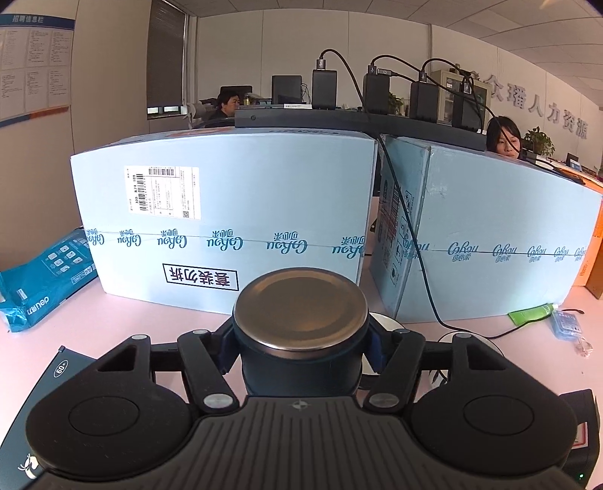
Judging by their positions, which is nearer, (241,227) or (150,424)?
(150,424)

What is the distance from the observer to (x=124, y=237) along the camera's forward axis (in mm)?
384

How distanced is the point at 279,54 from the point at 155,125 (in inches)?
73.63

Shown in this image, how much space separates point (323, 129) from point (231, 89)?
3376 mm

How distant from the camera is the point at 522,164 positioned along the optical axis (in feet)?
0.955

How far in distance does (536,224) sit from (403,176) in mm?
242

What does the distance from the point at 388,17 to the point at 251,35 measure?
1.898 metres

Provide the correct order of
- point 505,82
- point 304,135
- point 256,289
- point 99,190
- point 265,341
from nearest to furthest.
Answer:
point 265,341, point 256,289, point 304,135, point 99,190, point 505,82

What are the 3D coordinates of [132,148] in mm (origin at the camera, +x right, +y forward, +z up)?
(-227, 312, 140)

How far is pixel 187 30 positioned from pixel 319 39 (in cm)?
186.3

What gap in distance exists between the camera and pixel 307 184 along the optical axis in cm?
31.8

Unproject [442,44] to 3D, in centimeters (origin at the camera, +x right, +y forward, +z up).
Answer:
(195.6, 271.3, 286.6)

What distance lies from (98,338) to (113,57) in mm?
2561

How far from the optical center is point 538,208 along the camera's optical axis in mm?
315

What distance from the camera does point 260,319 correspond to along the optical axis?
4.29 inches

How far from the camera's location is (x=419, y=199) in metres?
0.323

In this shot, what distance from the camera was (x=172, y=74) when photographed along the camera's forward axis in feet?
9.177

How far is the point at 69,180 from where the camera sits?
1487mm

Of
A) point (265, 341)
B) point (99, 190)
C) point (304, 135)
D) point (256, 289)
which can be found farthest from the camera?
point (99, 190)

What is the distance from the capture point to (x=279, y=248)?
364mm

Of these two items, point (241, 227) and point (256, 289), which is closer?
point (256, 289)

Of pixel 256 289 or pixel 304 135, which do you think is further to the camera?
pixel 304 135

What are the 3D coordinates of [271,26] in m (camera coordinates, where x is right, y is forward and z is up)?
(-0.395, 2.904, 3.065)
